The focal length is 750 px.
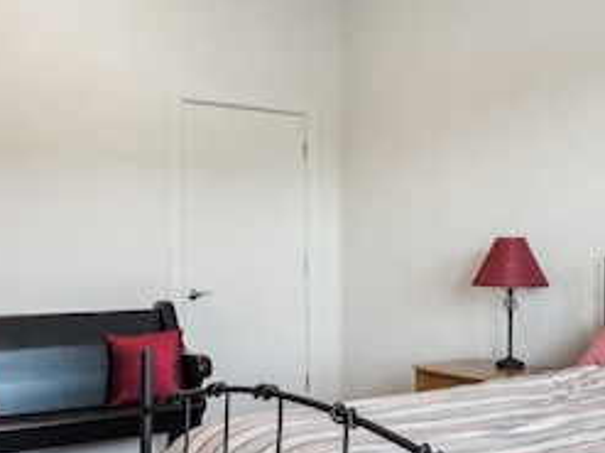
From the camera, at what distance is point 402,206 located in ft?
14.5

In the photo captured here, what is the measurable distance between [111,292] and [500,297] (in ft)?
6.70

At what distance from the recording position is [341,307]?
4876 mm

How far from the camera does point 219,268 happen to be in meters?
4.41

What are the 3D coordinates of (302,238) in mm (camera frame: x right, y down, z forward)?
(0, 86, 4769)

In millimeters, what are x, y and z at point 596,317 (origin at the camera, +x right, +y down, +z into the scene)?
(1293, 404, 3305)

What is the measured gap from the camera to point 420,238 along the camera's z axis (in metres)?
4.27

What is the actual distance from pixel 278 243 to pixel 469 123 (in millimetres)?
1383

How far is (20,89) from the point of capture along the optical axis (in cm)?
381

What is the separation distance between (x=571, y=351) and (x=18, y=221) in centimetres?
275

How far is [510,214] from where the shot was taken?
3.73m

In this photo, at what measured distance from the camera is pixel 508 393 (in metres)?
2.35

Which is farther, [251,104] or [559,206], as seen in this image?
[251,104]

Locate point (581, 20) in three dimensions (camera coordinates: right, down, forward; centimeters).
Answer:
(124, -91, 344)

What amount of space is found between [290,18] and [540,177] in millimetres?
1998

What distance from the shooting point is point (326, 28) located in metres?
4.96

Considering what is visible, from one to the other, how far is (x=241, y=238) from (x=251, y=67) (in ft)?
3.40

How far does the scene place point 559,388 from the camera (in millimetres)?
2473

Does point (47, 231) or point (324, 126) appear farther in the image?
point (324, 126)

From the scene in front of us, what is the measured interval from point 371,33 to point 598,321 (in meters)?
2.33

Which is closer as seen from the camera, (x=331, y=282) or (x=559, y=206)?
(x=559, y=206)
